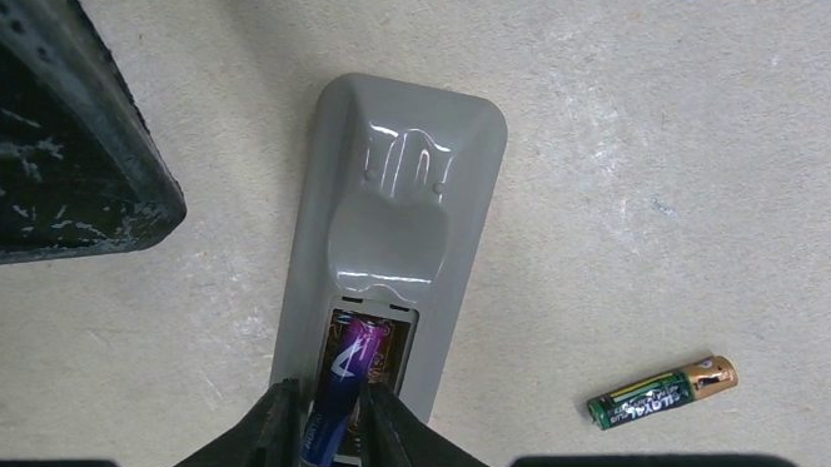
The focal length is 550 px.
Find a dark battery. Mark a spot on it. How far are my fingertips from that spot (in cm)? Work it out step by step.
Where the fingertips would meet: pixel (330, 375), depth ≈ 14.8 cm
Dark battery: pixel (701, 378), depth ≈ 16.5 cm
Ahead = object depth − fingertip depth = 16.5 − 14.8 = 1.7 cm
Right of the fingertips ≈ 11.3 cm
Down from the fingertips ≈ 0.4 cm
Total distance = √(ahead² + right² + down²) = √(1.7² + 11.3² + 0.4²) = 11.4 cm
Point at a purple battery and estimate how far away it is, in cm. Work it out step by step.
Pixel: (362, 334)
Opposite edges: (309, 463), (367, 321)
Apparent size = √((367 − 309)² + (463 − 321)²) = 153 px
True size ≈ 4.2 cm
Distance from the camera = focal length × true size / apparent size = 550 × 4.2 / 153 = 15.1 cm
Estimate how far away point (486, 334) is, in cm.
17.0
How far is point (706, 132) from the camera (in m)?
0.150
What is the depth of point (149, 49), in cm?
14.5
